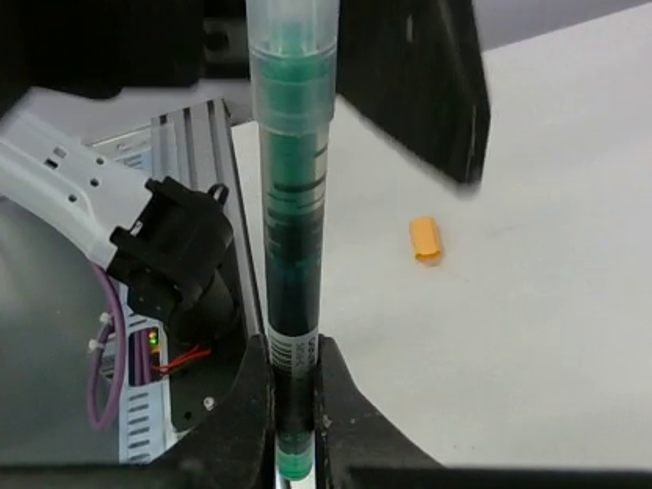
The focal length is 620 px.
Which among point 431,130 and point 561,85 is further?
point 561,85

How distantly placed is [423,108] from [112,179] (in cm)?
36.2

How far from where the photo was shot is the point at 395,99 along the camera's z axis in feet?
0.366

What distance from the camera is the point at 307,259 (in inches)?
3.93

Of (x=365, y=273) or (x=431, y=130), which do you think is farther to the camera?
(x=365, y=273)

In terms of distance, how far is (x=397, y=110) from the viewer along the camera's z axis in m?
0.111

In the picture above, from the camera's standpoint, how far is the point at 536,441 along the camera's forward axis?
42.8 cm

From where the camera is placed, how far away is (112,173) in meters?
0.423

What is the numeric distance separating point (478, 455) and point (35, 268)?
471 millimetres

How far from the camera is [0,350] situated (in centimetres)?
56.8

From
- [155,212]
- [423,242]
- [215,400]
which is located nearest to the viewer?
[155,212]

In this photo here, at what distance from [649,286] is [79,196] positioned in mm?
431

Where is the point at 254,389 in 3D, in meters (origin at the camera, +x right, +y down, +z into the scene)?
(-0.013, 0.026, 0.110)

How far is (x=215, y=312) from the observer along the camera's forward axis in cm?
49.4

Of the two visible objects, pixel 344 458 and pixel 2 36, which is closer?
pixel 344 458

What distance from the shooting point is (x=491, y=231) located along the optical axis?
1.791 feet

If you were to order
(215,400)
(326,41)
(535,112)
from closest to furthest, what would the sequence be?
(326,41) → (215,400) → (535,112)

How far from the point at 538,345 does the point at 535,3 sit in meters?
0.456

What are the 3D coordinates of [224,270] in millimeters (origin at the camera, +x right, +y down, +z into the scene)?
(-94, 24, 566)

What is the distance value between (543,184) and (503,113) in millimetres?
102

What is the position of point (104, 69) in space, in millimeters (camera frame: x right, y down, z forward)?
(-50, -39, 137)

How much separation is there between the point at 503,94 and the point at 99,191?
43.0cm

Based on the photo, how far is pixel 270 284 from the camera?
0.104 m
